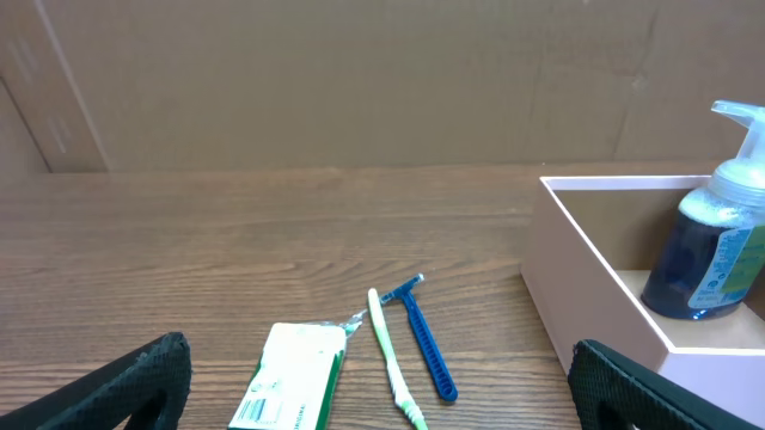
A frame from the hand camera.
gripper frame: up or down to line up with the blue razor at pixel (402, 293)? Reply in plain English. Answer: In the gripper's frame, pointing straight at the blue razor at pixel (402, 293) requires the gripper to move down.
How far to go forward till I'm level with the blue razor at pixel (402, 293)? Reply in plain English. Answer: The remaining forward travel before the fingers are even with the blue razor at pixel (402, 293) is 21.2 centimeters.
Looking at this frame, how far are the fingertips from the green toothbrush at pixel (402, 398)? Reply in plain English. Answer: The gap from the gripper tips to the green toothbrush at pixel (402, 398) is around 18.4 centimeters.
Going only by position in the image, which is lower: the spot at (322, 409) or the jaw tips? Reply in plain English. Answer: The spot at (322, 409) is lower in the image.
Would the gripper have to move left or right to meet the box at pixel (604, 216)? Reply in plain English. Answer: The box at pixel (604, 216) is positioned to the gripper's right.
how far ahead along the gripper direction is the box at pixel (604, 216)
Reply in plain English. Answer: The approach-axis offset between the TCP and the box at pixel (604, 216) is 23.9 centimeters.
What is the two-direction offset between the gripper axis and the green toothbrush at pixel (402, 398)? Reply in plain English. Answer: In the gripper's own frame, pointing the fingers straight at the green toothbrush at pixel (402, 398) calls for a shift of 1.3 centimeters right and 14.9 centimeters down.
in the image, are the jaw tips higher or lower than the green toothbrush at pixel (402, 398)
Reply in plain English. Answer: The jaw tips are higher in the image.
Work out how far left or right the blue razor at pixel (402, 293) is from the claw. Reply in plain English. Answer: The lateral shift required before the jaws line up with the blue razor at pixel (402, 293) is 1.7 centimeters right.
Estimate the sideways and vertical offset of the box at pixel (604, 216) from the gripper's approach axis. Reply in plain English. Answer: In the gripper frame, pointing the fingers straight at the box at pixel (604, 216) calls for a shift of 19.7 centimeters right and 8.0 centimeters down.
